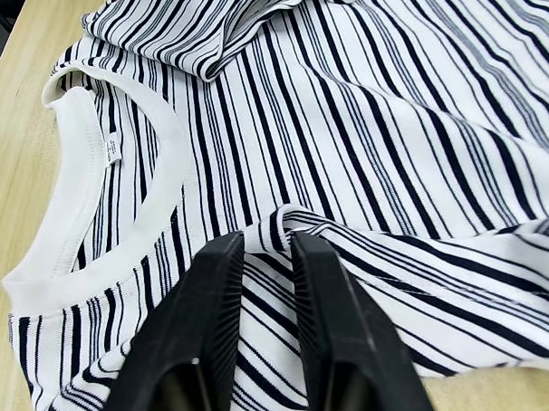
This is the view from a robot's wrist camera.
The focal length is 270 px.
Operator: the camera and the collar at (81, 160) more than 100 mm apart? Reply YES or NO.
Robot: YES
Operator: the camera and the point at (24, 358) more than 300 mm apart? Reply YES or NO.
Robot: NO
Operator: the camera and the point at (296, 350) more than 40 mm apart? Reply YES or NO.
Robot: YES
